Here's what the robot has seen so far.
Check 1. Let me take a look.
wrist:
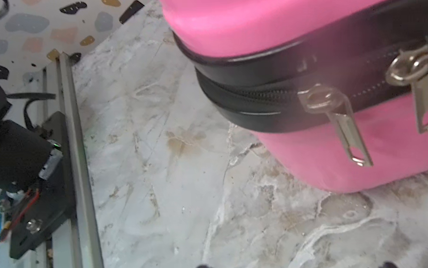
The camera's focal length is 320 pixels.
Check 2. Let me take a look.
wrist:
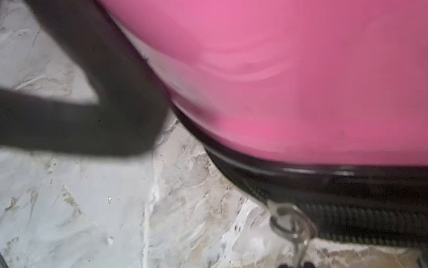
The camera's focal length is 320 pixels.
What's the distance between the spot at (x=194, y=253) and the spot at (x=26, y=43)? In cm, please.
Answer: 35.7 centimetres or so.
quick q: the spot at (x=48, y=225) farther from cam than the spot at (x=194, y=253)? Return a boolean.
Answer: true
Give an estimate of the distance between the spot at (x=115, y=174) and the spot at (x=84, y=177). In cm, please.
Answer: The distance is about 3.2 centimetres.
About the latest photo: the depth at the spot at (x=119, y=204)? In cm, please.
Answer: Looks like 28.3 centimetres.
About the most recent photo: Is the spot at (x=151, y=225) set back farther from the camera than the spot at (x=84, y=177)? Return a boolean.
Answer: false
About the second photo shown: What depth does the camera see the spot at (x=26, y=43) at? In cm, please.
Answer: It's roughly 45.7 centimetres from the lens.
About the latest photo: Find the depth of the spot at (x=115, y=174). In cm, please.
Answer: Close to 29.9 centimetres.
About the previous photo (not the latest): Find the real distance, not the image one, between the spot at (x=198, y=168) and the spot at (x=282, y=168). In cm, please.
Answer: Somewhere around 8.7 centimetres.
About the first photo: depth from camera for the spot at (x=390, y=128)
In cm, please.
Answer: Roughly 12.8 centimetres.
